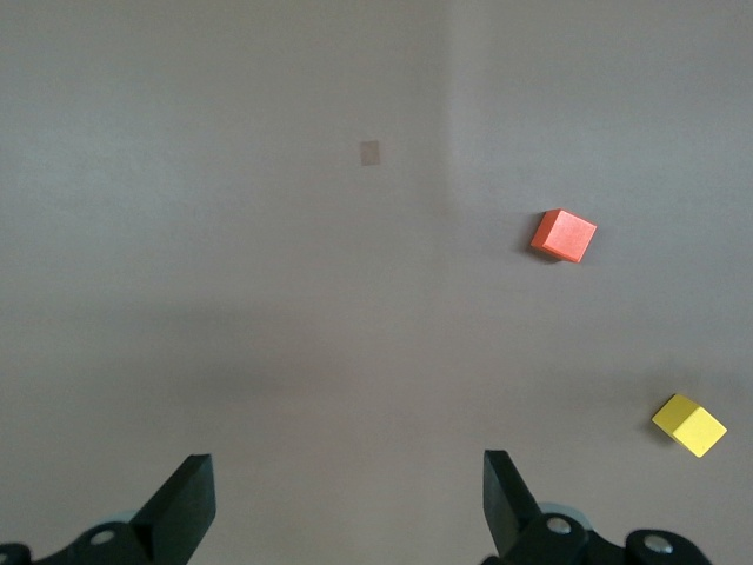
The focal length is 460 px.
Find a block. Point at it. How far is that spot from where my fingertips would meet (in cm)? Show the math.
Where the fingertips would meet: at (351, 460), depth ≈ 16.4 cm
Block: at (686, 423), depth ≈ 57.0 cm
Forward = object depth - fingertip depth = 57.0 - 16.4 = 40.6 cm
Right of the fingertips ≈ 39.7 cm
Down from the fingertips ≈ 10.9 cm
Straight-line distance = √(forward² + right² + down²) = √(40.6² + 39.7² + 10.9²) = 57.8 cm
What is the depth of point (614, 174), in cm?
57.3
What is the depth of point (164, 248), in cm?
58.7
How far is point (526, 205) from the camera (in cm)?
57.9
